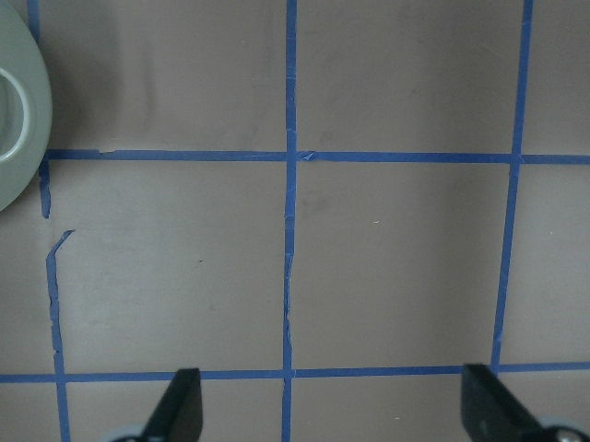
- how far left-right is the pot near 20,170 relative to the hand
- left by 25.6 centimeters
- Find how much the pot near 20,170 is above or below the end effector axis, per the wrist camera.
- up by 8.0 centimeters
- Would a 9 centimeters advance of the TCP along its approach vector fall short of the pot near 20,170? Reply YES or NO.
- YES
